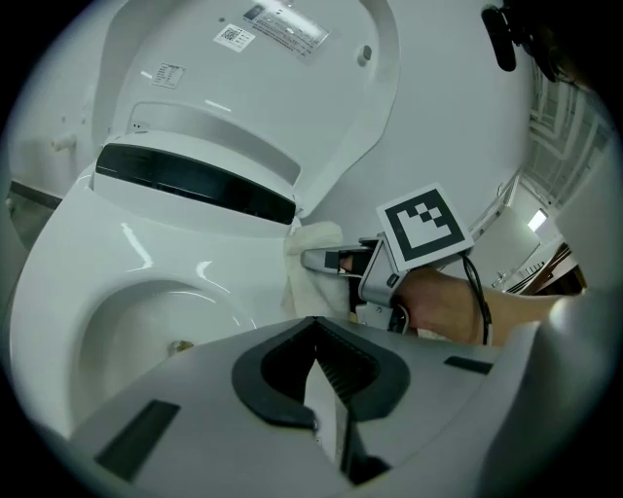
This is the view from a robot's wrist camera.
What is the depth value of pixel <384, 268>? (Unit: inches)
I'd estimate 4.6 inches.
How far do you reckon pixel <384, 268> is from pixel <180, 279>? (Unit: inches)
Roughly 8.5 inches.
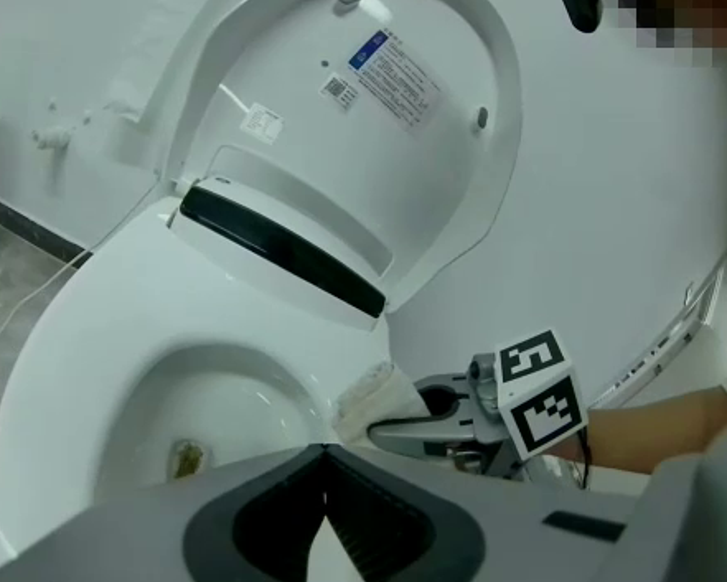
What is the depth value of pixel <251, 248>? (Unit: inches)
I'd estimate 10.3 inches.
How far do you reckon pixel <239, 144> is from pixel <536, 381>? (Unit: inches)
Roughly 15.7 inches.
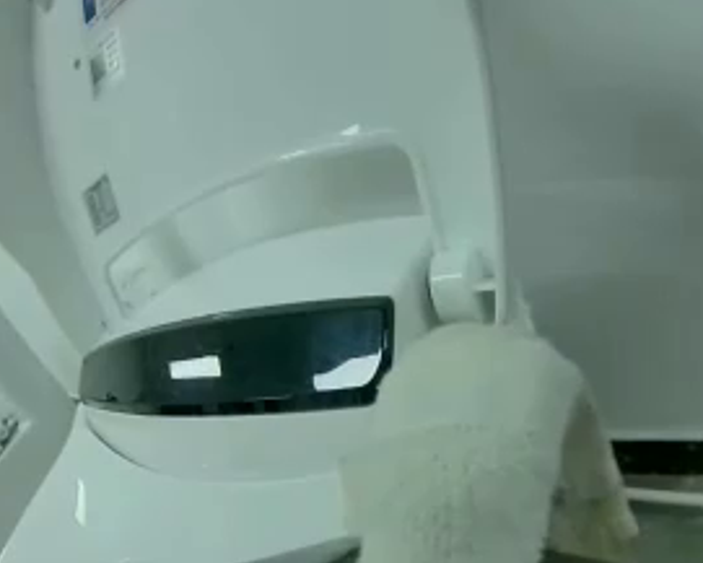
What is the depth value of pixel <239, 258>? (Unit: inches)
I'd estimate 10.6 inches.
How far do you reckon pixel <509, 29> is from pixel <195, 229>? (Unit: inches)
Roughly 12.0 inches.
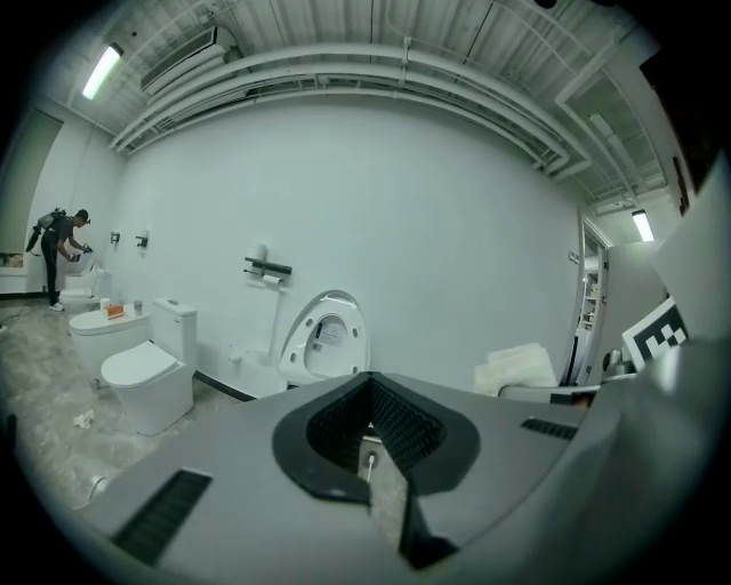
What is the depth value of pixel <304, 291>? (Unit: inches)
I'd estimate 40.3 inches.
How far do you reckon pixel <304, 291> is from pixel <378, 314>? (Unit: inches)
Roughly 18.8 inches.
